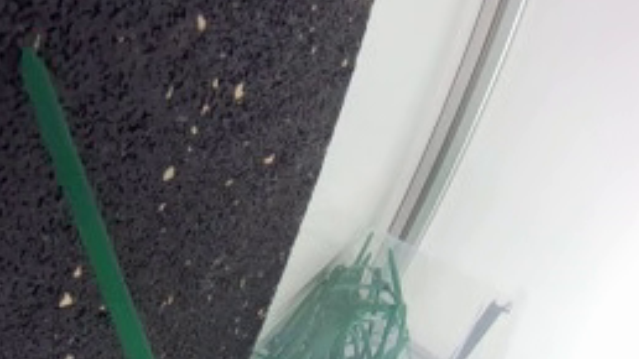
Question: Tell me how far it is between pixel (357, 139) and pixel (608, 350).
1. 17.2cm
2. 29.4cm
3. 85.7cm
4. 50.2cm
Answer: 4

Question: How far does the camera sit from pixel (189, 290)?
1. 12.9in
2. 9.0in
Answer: 2

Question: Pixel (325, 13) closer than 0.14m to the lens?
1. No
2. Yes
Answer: 1

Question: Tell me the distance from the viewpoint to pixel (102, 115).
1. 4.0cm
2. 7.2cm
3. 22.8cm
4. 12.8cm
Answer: 4

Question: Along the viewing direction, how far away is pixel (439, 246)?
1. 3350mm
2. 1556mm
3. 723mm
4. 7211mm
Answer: 3

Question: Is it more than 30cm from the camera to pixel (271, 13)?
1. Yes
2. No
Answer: 2

